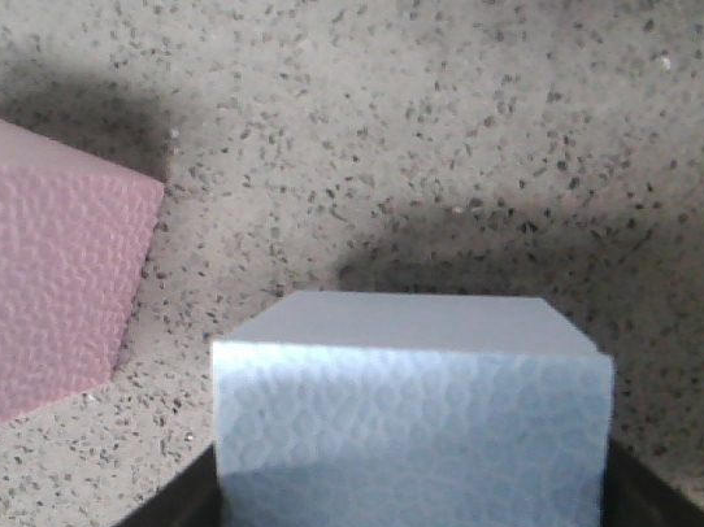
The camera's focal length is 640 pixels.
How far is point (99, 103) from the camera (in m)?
0.176
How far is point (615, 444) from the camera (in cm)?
10.3
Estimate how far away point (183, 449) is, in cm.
18.2
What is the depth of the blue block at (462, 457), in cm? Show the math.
Physical size ≈ 5.7 cm
Edges: (217, 457), (604, 457)
Size in pixels = 604 - 217 = 387 px
Depth = focal length × physical size / size in pixels = 640 × 5.7 / 387 = 9.4 cm
